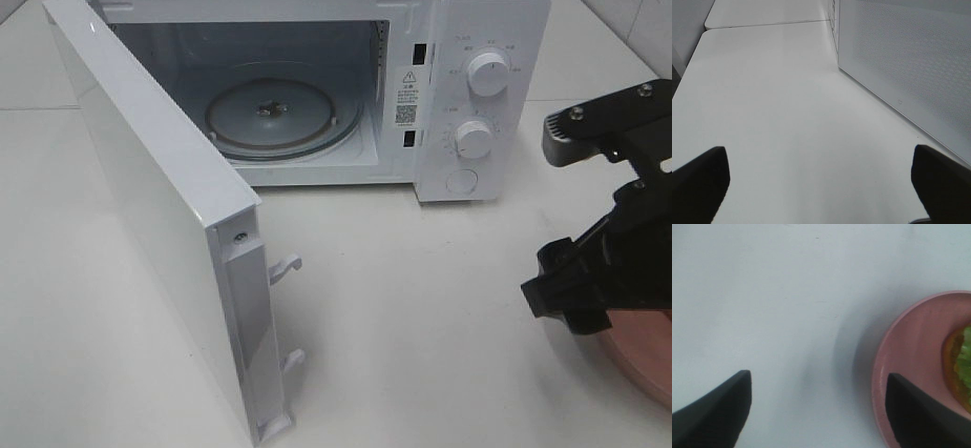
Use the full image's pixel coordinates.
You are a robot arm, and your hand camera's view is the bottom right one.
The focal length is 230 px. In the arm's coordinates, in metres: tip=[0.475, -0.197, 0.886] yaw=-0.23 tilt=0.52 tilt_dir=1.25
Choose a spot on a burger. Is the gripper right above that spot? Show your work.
Burger: at (961, 364)
Spot straight below the gripper: (812, 375)
Error right in the picture ~ 0.139 m
Error up in the picture ~ 0.013 m
Picture right, in the arm's axes = (cos(yaw), sin(yaw)) = (cos(-0.23), sin(-0.23)) = (0.974, -0.228)
Picture up, in the arm's axes = (-sin(yaw), cos(yaw)) = (0.228, 0.974)
Move = error right * picture right + error up * picture up = 0.139 * (0.974, -0.228) + 0.013 * (0.228, 0.974) = (0.138, -0.019) m
New position = tip + move = (0.475, -0.197) + (0.138, -0.019) = (0.613, -0.216) m
Distance to move = sqrt(0.138**2 + (-0.019)**2) = 0.139 m
Lined up (within 0.02 m)? 0.139 >= 0.02, so no
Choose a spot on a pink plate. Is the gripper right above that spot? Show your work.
Pink plate: at (911, 345)
Spot straight below the gripper: (812, 375)
Error right in the picture ~ 0.106 m
Error up in the picture ~ 0.032 m
Picture right, in the arm's axes = (cos(yaw), sin(yaw)) = (cos(-0.23), sin(-0.23)) = (0.974, -0.228)
Picture up, in the arm's axes = (-sin(yaw), cos(yaw)) = (0.228, 0.974)
Move = error right * picture right + error up * picture up = 0.106 * (0.974, -0.228) + 0.032 * (0.228, 0.974) = (0.111, 0.007) m
New position = tip + move = (0.475, -0.197) + (0.111, 0.007) = (0.586, -0.190) m
Distance to move = sqrt(0.111**2 + 0.007**2) = 0.111 m
Lined up (within 0.02 m)? 0.111 >= 0.02, so no
